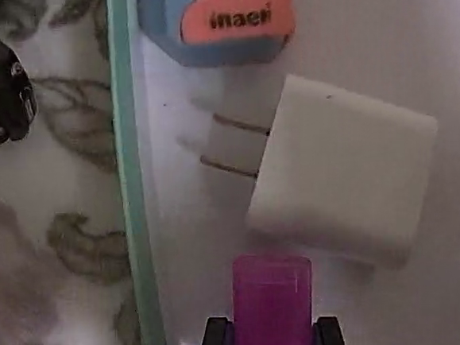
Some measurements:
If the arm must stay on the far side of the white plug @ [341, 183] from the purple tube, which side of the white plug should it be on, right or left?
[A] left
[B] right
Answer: [B]
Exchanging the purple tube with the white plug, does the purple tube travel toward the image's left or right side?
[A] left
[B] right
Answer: [B]
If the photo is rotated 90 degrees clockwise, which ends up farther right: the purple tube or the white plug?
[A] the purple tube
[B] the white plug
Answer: [B]
